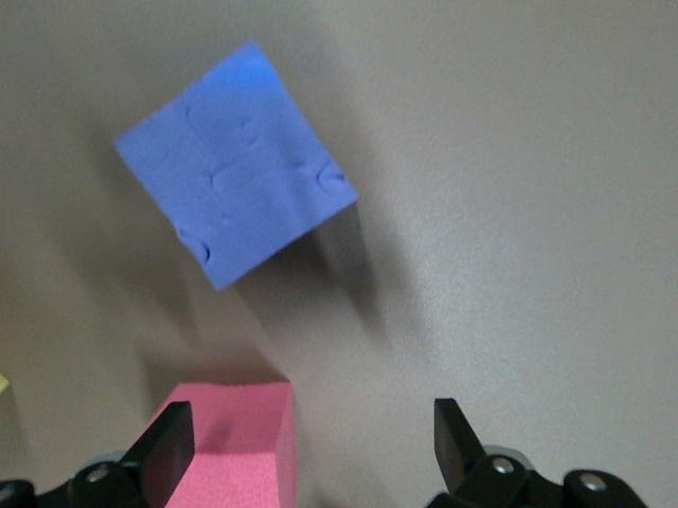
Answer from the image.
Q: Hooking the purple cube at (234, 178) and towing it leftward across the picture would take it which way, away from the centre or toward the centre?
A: away from the centre
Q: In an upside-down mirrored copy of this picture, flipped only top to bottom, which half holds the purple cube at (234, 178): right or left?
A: left
